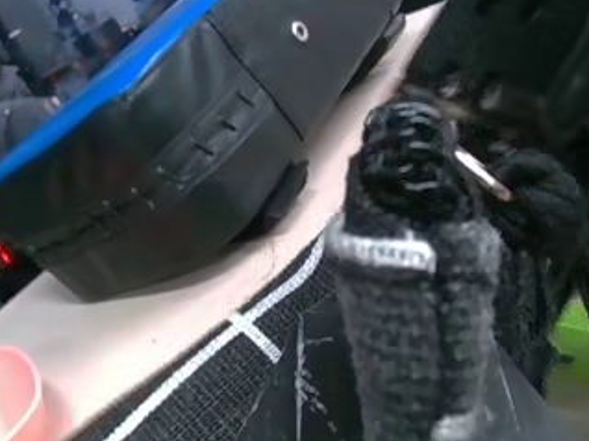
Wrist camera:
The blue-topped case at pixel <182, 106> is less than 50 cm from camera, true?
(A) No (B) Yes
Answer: B
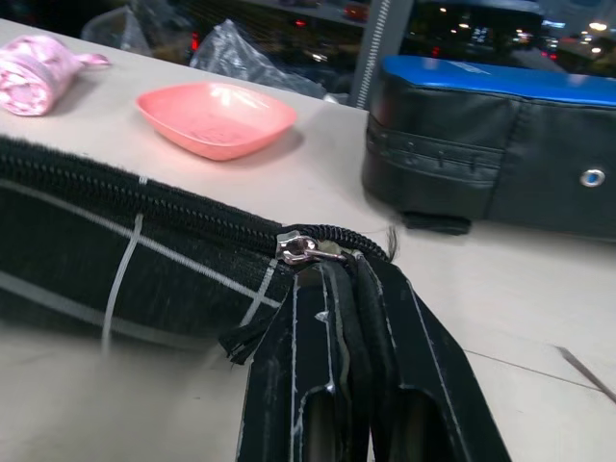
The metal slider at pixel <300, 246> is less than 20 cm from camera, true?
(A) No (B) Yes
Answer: B
